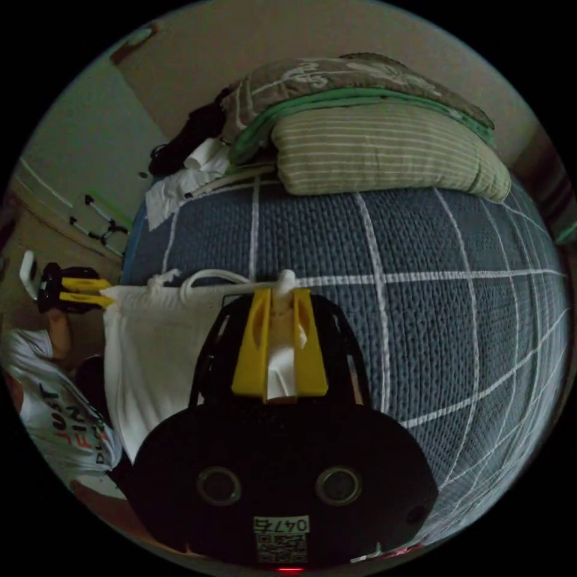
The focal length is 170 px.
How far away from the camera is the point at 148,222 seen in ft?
0.78

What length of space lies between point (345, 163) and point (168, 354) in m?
0.30

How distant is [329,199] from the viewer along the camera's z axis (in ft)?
0.65

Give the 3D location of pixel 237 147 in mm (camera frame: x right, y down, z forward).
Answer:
(-73, -198, 174)

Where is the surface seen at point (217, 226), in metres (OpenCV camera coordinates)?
(-0.101, -0.091, 0.210)

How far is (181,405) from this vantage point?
15.4 centimetres

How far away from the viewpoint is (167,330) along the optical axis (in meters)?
0.18

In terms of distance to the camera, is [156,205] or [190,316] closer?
[190,316]

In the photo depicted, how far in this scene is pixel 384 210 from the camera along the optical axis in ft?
0.61

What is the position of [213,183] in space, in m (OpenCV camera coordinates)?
(-0.121, -0.170, 0.217)

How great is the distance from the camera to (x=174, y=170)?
0.775 feet

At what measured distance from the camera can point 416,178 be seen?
0.14 metres

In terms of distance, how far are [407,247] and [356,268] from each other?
7.6 centimetres

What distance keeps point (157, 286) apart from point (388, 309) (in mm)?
295

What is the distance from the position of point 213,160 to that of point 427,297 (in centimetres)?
36.2

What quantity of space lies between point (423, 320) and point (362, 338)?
7.6cm

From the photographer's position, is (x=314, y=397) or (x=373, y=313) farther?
(x=373, y=313)

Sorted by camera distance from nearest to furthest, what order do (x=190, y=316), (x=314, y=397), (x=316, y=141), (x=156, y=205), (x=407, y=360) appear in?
(x=314, y=397), (x=316, y=141), (x=407, y=360), (x=190, y=316), (x=156, y=205)

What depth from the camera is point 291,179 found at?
16.4 centimetres

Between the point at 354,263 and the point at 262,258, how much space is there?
103mm

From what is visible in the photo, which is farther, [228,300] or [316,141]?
[228,300]

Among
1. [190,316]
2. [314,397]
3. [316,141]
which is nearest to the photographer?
[314,397]

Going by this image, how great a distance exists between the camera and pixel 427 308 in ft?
0.50
